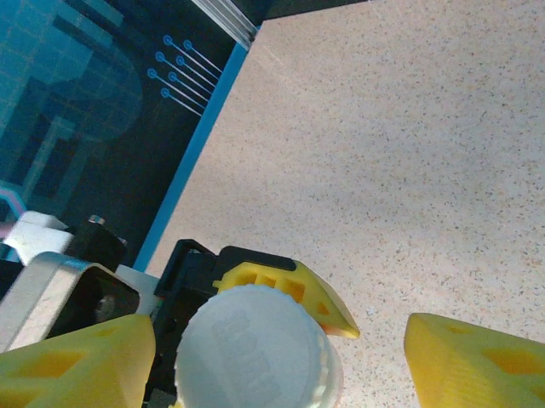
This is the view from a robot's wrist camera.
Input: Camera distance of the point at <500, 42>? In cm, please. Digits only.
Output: 36.3
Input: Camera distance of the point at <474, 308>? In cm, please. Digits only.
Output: 29.9
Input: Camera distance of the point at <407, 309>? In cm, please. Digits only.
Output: 33.5
